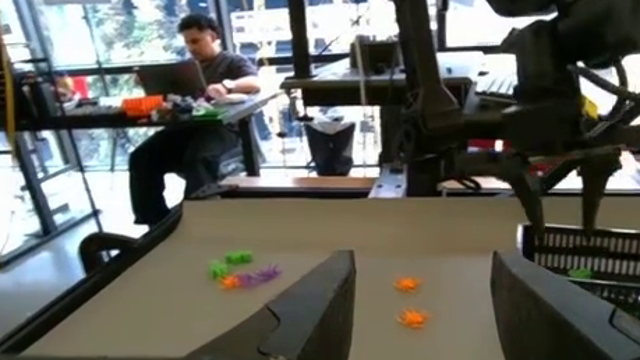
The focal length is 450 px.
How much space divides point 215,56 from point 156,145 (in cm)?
60.2

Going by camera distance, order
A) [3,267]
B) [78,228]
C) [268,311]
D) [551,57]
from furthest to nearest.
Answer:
[78,228]
[3,267]
[551,57]
[268,311]

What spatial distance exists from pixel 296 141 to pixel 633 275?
279.1cm

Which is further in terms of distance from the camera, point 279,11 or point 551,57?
point 279,11

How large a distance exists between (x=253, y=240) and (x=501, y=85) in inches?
29.07

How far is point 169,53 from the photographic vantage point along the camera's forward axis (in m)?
3.376

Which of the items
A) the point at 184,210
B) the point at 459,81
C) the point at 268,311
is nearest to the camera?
the point at 268,311

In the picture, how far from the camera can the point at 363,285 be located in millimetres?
499

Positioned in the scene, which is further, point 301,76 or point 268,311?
point 301,76

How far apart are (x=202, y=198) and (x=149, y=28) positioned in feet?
9.858

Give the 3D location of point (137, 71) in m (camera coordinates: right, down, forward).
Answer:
(-0.880, -0.524, 2.324)

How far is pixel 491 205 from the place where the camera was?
0.596m

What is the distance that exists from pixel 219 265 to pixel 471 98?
69.8 centimetres

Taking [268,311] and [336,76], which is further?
[336,76]

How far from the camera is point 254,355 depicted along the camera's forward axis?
6.1 centimetres

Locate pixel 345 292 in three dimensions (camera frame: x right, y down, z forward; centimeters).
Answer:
(0.5, 2.2, 8.9)

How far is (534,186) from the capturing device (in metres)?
0.414

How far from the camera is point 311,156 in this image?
315.2 cm

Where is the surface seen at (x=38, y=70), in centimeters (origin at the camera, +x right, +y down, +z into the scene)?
(-122.3, -47.6, 213.0)

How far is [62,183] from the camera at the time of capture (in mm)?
3161

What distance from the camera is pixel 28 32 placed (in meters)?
3.273

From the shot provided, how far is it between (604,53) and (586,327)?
1.256 ft

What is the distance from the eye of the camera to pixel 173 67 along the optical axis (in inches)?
90.19
